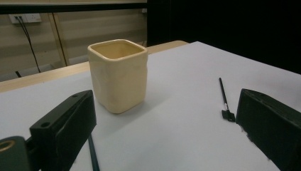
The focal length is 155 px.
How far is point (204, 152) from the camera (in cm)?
23.0
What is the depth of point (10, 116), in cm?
26.4
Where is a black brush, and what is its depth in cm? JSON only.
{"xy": [224, 96], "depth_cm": 34.6}
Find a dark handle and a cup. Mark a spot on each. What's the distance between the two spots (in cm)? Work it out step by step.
Dark handle: pixel (93, 157), depth ≈ 21.1 cm
Cup: pixel (118, 75), depth ≈ 23.3 cm
Offset across the image ≈ 11.8 cm
Depth offset = 23.3 − 21.1 = 2.2 cm
Straight-line distance = √(offset across the image² + depth offset²) = √(11.8² + 2.2²) = 12.0 cm
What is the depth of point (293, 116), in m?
0.063
